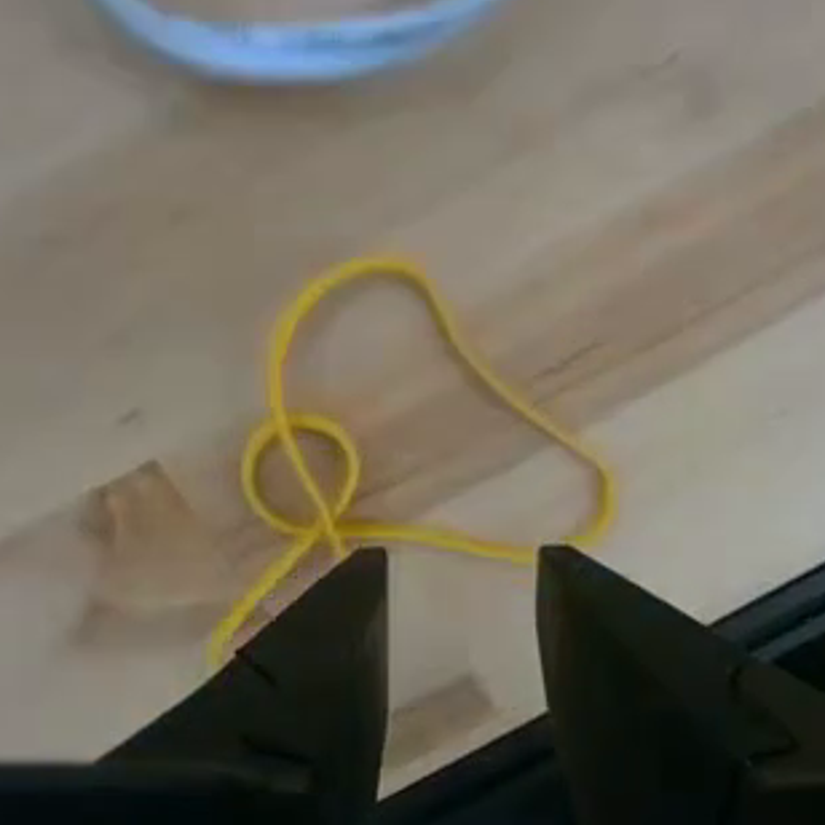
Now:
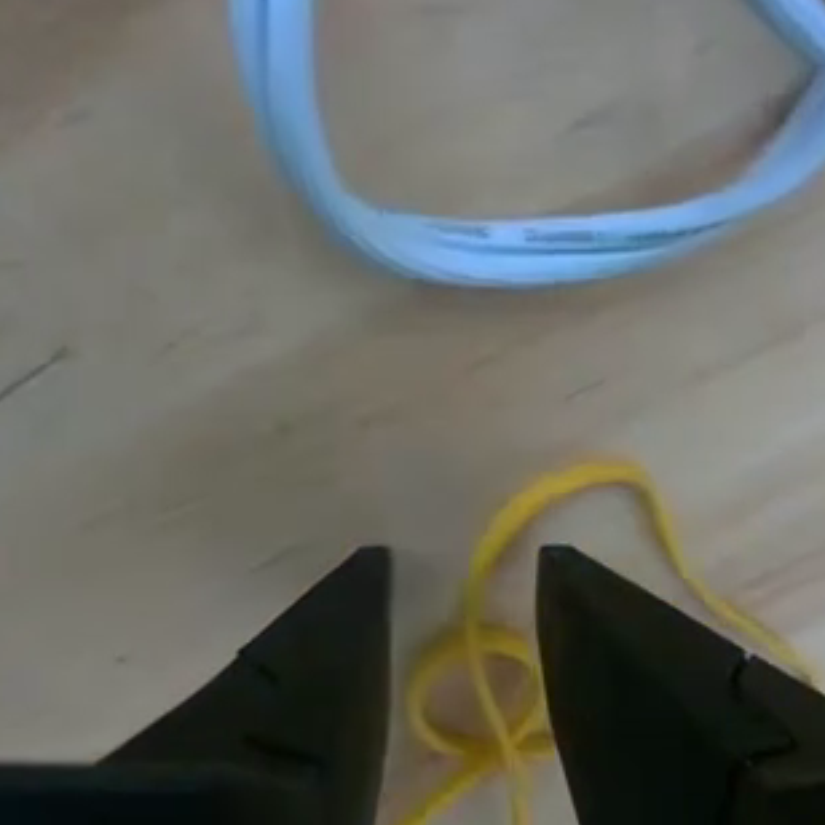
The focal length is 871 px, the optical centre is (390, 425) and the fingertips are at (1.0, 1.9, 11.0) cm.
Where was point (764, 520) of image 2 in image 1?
[535, 316]
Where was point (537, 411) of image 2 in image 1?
[315, 208]
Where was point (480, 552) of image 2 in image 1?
[276, 339]
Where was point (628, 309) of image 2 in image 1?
[385, 112]
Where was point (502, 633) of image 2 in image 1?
[308, 418]
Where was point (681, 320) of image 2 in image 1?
[433, 124]
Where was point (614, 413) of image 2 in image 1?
[383, 213]
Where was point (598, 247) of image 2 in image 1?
[356, 45]
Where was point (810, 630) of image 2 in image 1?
[600, 423]
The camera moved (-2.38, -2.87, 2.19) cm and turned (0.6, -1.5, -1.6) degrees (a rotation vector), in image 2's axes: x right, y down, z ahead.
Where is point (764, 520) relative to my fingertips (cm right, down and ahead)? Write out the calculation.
In image 1: (535, 316)
Lens distortion: small
Without the rotation = (535, 316) rotated by (-0.6, 1.5, 1.6) degrees = (561, 329)
Parallax in x = 561 − 764 = -203 px
Pixels from centre = 561 − 390 = 171 px
Depth = (focal length × move right − pixels from centre × move ahead) / parallax = (871 × (-2.38) − 171 × 2.19) / (-203) = (-2072.98 − 374.49) / (-203) = -2447.47 / (-203) = 12.1 cm
Right of the camera = (x − centre x) × depth / focal length = (764 − 390) × 12.1 / 871 = 5.2 cm
Down from the camera = (y − centre y) × depth / focal length = (520 − 425) × 12.1 / 871 = 1.3 cm
From the fingertips = (right, down, depth) − fingertips = (5.2, 1.3, 12.1) − (1.0, 1.9, 11.0) = (4.2, -0.6, 1.1) cm
Would closing now pinch that exact spot? maybe
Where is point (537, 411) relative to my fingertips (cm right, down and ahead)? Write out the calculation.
In image 1: (315, 208)
Lens distortion: small
Without the rotation = (315, 208) rotated by (-0.6, 1.5, 1.6) degrees = (344, 216)
Parallax in y = 216 − 411 = -195 px
Pixels from centre = 216 − 425 = -209 px
Depth = (focal length × move down − pixels from centre × move ahead) / parallax = (871 × (-2.87) − (-209) × 2.19) / (-195) = (-2499.77 − (-457.71)) / (-195) = -2042.06 / (-195) = 10.5 cm
Right of the camera = (x − centre x) × depth / focal length = (537 − 390) × 10.5 / 871 = 1.8 cm
Down from the camera = (y − centre y) × depth / focal length = (411 − 425) × 10.5 / 871 = -0.2 cm
From the fingertips = (right, down, depth) − fingertips = (1.8, -0.2, 10.5) − (1.0, 1.9, 11.0) = (0.8, -2.1, -0.5) cm
Would closing now pinch that exact spot? no
